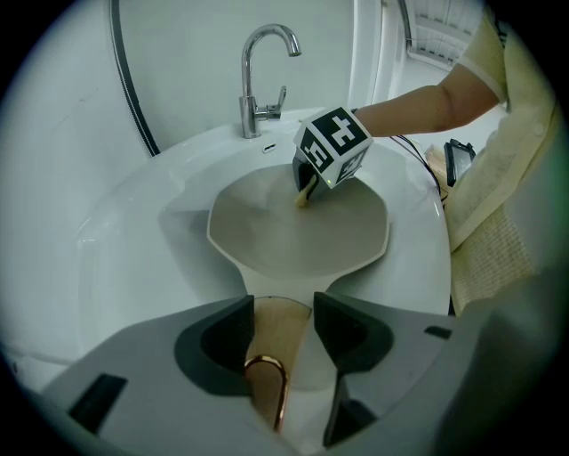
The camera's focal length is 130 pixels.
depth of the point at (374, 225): 18.9 cm
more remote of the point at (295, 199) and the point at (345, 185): the point at (295, 199)
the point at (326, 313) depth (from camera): 7.4 cm
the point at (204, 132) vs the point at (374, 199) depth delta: 5.0 cm
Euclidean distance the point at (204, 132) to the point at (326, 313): 41.4 cm
